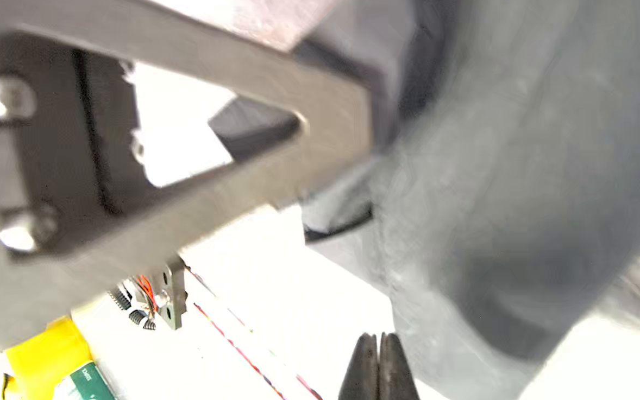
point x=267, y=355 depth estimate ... 10.0 inches
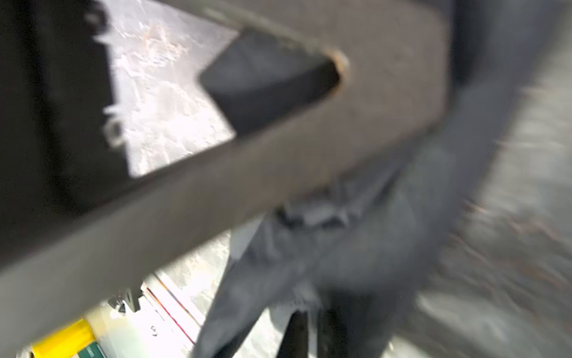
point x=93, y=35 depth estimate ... 2.4 inches
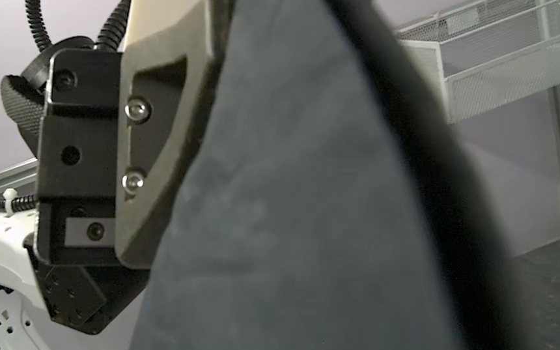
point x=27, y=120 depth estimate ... 8.2 inches
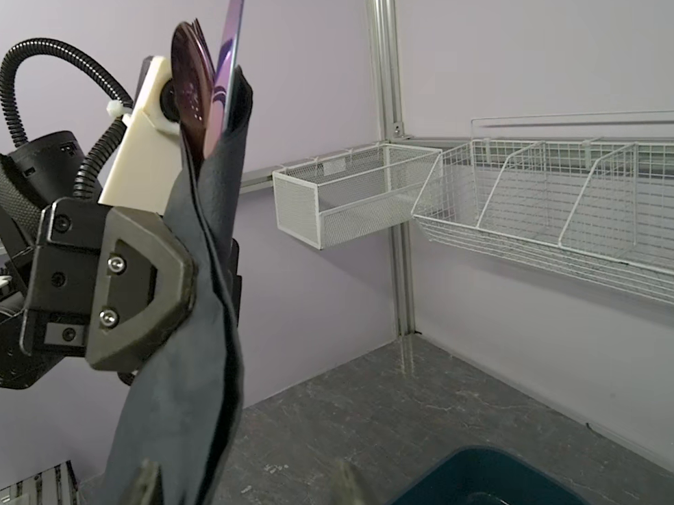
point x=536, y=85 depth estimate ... 28.7 inches
